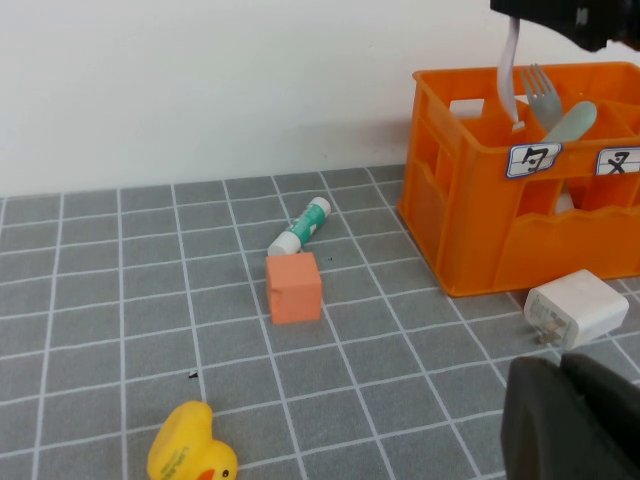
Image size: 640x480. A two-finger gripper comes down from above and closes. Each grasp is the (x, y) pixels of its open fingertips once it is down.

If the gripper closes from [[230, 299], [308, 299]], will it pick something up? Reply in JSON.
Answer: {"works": false, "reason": "finger_hits_object"}

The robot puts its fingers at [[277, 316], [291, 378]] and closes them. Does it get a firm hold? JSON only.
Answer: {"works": false, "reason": "finger_hits_object"}

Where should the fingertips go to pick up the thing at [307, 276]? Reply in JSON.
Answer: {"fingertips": [[253, 301], [330, 294]]}

